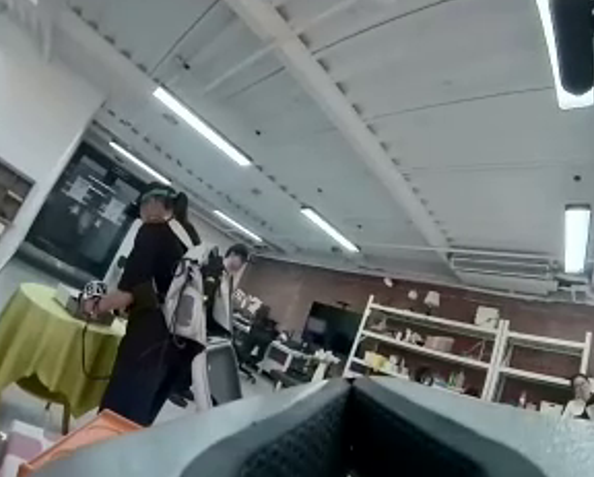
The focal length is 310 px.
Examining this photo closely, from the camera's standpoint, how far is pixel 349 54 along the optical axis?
2.04 m

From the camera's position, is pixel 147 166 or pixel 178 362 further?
pixel 147 166

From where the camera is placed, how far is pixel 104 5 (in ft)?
8.08

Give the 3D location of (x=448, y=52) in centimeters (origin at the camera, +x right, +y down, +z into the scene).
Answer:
(94.1, -119.5, 164.7)

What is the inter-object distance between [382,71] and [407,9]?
54.9 cm

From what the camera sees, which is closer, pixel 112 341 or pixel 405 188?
pixel 112 341

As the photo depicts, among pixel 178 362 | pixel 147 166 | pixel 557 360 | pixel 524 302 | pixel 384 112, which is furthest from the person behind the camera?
pixel 147 166

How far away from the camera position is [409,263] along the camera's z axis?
4.74 meters

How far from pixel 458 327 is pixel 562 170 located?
8.143ft

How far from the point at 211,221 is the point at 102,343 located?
14.360 ft

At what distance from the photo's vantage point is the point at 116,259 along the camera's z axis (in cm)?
524.1

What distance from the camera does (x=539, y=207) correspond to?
2527 millimetres

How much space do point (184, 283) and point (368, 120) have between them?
2.14 metres

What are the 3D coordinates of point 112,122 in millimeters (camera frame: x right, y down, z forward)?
(-3036, -1824, 4610)

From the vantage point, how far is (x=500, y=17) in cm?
126.6

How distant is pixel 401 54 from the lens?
6.039 ft

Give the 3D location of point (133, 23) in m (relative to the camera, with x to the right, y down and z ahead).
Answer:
(-1.706, -2.101, 2.610)

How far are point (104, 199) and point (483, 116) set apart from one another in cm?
552.5

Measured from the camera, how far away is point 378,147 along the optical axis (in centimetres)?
281.5

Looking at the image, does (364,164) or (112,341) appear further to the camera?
(364,164)

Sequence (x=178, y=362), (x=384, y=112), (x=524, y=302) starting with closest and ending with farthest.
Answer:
(x=178, y=362) < (x=384, y=112) < (x=524, y=302)

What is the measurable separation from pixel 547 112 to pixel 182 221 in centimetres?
239.2

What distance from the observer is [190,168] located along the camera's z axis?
5.44m
